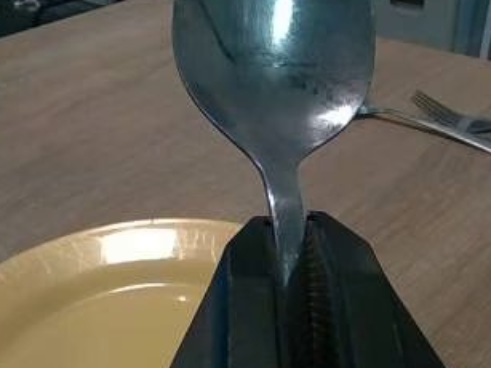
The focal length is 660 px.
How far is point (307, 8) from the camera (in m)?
0.124
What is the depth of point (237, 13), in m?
0.125
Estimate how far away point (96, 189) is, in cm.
38.9
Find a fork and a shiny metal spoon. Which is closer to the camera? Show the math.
Fork: pixel (443, 114), depth ≈ 44.5 cm
Shiny metal spoon: pixel (272, 34), depth ≈ 12.3 cm
Depths: 12.3 < 44.5
Closer to the camera: shiny metal spoon
